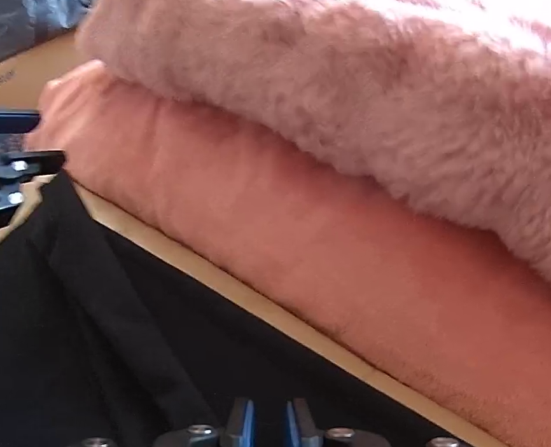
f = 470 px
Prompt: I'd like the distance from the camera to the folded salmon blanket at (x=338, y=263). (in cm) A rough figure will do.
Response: 24

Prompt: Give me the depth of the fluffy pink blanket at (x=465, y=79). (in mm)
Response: 190

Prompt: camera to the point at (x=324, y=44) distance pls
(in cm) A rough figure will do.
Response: 23

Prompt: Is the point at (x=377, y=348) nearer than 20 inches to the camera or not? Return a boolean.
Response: True

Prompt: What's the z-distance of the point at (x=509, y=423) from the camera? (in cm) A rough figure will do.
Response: 17

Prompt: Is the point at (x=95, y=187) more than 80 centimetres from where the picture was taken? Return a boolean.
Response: False

